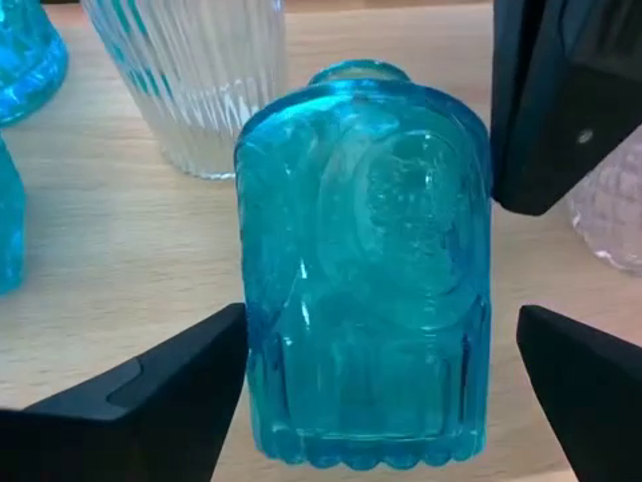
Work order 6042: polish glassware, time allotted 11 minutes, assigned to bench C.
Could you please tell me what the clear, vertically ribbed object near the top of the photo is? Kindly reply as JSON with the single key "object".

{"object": "glass container"}

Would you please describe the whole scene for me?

Several pieces of decorative glassware stand on a pale wooden surface. Some are tinted and others are clear or pinkish, and many have moulded patterns. Dark gripper parts reach in from the edges of the view.

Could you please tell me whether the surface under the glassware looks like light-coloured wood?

Yes, it looks like light-coloured wood.

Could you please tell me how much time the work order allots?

11 minutes

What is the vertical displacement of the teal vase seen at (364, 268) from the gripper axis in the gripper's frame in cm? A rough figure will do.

up by 2

